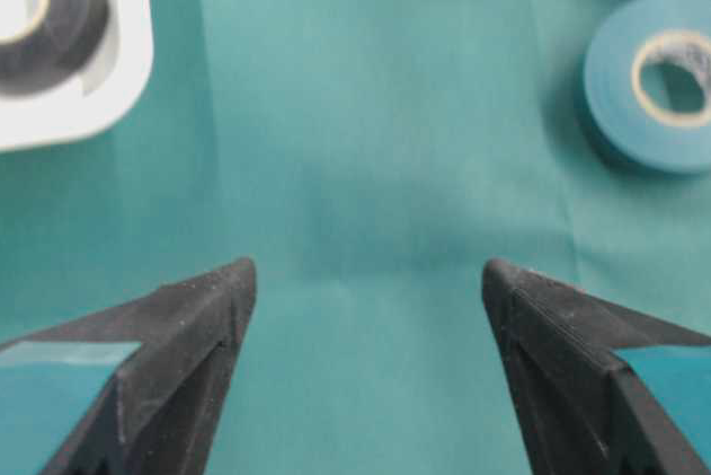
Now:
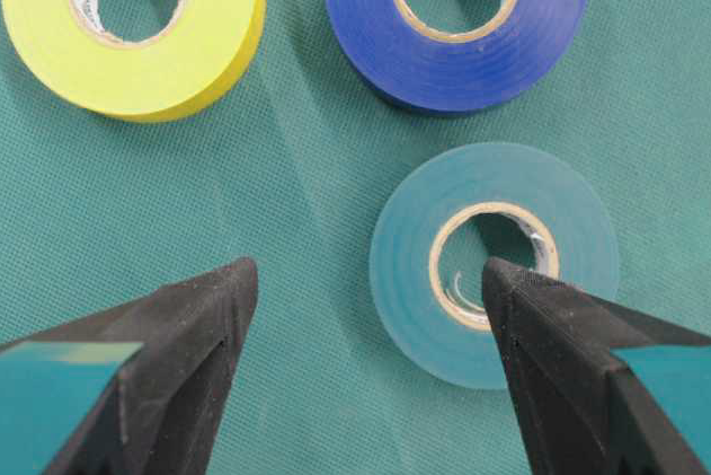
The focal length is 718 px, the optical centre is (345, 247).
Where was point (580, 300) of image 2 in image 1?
on the gripper
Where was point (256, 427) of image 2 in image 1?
[456, 179]
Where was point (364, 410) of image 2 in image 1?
[546, 185]
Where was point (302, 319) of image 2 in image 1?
[510, 107]
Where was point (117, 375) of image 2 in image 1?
on the gripper
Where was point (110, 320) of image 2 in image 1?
on the gripper
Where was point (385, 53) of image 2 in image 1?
out of view
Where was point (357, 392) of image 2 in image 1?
[543, 170]
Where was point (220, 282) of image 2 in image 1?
on the gripper
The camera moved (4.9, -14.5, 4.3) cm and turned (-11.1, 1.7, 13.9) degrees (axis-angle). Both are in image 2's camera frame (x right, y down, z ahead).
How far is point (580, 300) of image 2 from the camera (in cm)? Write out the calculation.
Same point in image 1: it moves with the camera, so can't triangulate
Depth by eye ~ 12.6 cm
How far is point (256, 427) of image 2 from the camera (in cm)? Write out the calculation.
Same point in image 1: (456, 179)
Lens distortion: small
Corrected for the turn = (456, 179) rotated by (11.1, -1.7, -13.9) degrees = (401, 13)
Shift in y = 13 - 427 = -414 px
Pixels from centre = 13 - 247 = -234 px
Depth = (focal length * move down - pixels from centre * move ahead) / shift = (718 * (-14.5) - (-234) * 4.3) / (-414) = (-10411 - (-1006.2)) / (-414) = -9404.8 / (-414) = 22.7 cm
